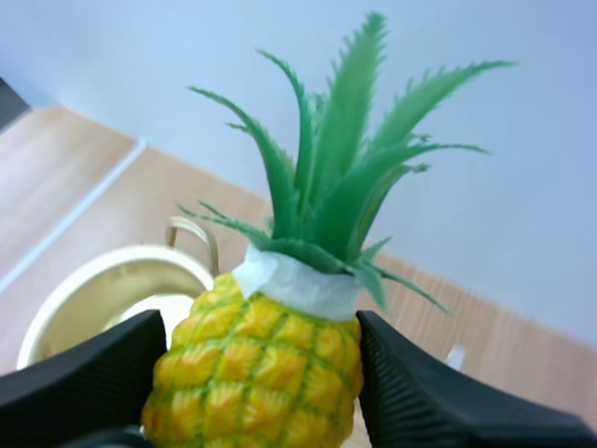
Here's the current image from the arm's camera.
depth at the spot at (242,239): 0.398 m
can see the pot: true
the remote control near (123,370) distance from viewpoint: not found
